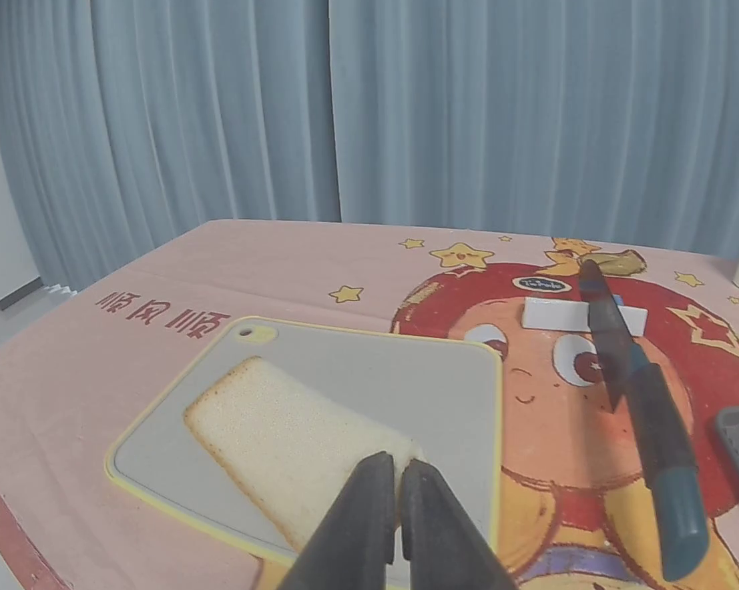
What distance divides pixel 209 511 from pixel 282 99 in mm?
1103

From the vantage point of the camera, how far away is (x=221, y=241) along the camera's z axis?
1.801ft

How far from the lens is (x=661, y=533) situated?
0.313 feet

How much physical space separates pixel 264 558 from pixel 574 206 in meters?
0.998

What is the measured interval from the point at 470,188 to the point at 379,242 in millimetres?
563

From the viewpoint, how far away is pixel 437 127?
0.897 meters

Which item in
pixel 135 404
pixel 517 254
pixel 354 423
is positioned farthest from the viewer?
pixel 517 254

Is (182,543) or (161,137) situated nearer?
(182,543)

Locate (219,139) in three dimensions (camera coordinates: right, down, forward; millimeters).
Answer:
(-541, -549, 1130)

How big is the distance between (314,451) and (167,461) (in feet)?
0.548

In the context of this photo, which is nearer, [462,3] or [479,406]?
[479,406]

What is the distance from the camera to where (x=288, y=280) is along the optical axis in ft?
1.337

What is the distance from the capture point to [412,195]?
0.994m

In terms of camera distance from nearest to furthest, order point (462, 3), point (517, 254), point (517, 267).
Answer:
point (517, 267)
point (517, 254)
point (462, 3)

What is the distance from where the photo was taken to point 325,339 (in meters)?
0.298

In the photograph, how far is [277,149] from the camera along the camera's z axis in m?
1.069

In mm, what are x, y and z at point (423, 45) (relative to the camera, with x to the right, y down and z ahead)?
(133, -664, 787)

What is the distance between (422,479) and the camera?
3.11 inches

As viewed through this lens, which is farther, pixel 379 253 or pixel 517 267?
pixel 379 253

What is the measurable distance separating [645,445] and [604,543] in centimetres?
5.7

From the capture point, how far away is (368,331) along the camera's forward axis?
30.3cm

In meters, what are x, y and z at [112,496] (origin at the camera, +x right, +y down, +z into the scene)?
(-0.165, 0.127, 0.175)

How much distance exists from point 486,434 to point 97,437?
0.278m
